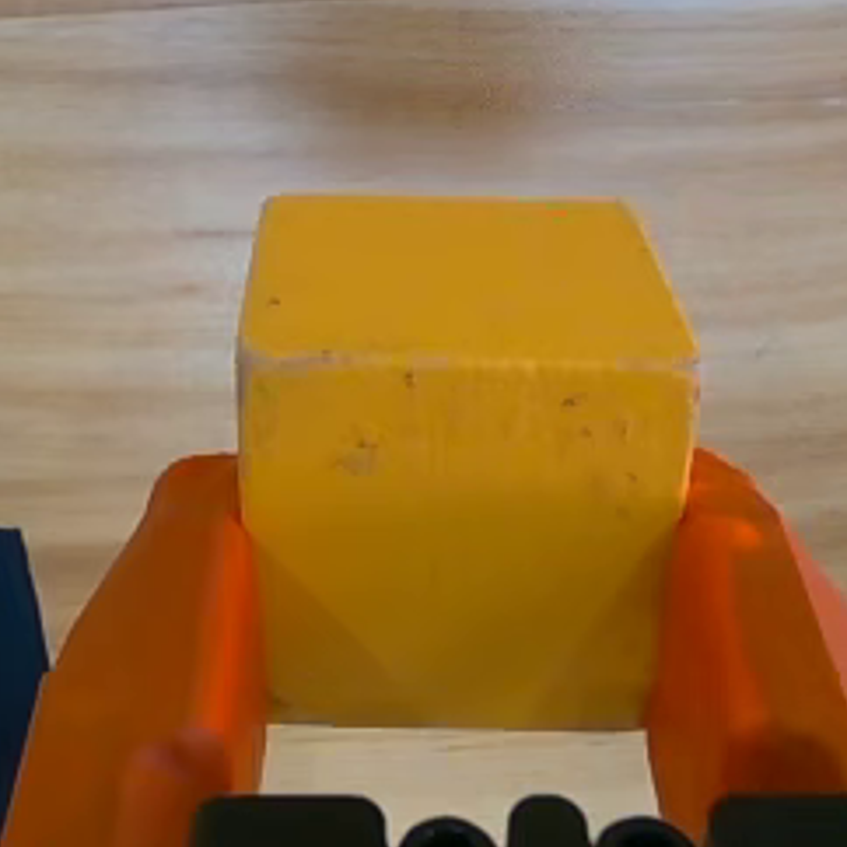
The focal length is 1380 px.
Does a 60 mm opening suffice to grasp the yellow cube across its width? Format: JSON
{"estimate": true}
